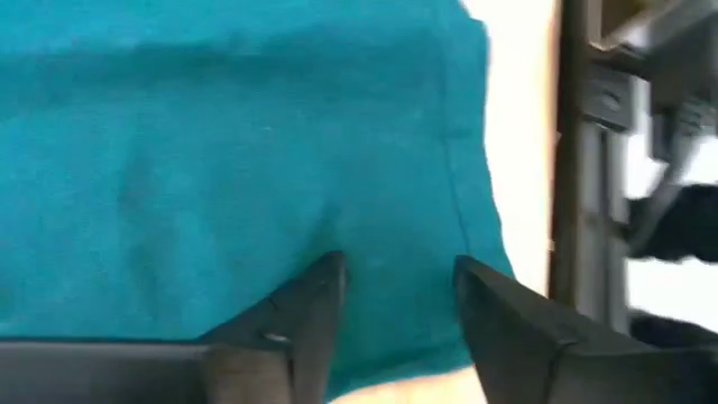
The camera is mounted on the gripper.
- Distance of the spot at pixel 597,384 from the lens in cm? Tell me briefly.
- The spot at pixel 597,384 sits 4.9 cm from the camera.
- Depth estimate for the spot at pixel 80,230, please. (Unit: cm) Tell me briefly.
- The spot at pixel 80,230 sits 9.0 cm from the camera.
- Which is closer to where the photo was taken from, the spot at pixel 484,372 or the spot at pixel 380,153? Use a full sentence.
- Of the spot at pixel 484,372 and the spot at pixel 380,153, the shallower in depth is the spot at pixel 484,372.
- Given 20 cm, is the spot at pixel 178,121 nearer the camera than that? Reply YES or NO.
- YES
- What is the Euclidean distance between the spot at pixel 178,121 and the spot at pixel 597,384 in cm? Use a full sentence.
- Taking depth into account, the spot at pixel 178,121 and the spot at pixel 597,384 are 10.6 cm apart.
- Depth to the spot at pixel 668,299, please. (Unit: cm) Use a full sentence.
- The picture puts the spot at pixel 668,299 at a depth of 10.2 cm.
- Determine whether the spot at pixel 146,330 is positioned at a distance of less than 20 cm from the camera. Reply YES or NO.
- YES
